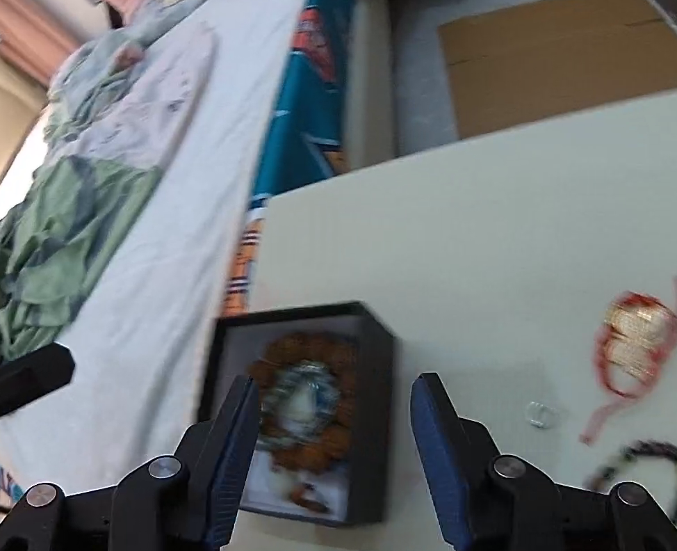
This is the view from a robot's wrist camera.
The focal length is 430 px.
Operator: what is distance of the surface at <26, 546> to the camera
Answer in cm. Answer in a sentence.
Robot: Seen from the camera, the surface at <26, 546> lies at a depth of 5 centimeters.
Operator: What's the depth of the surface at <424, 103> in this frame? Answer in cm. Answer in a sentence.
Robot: In this image, the depth of the surface at <424, 103> is roughly 104 centimeters.
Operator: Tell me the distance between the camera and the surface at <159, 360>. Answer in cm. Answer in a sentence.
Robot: The range from the camera to the surface at <159, 360> is 36 centimeters.
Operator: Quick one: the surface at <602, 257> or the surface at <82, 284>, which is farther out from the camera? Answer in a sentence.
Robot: Of the surface at <82, 284> and the surface at <602, 257>, the one farther from the camera is the surface at <82, 284>.
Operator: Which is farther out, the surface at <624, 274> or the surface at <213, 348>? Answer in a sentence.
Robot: Checking the surface at <624, 274> against the surface at <213, 348>, the farther from the camera turns out to be the surface at <213, 348>.
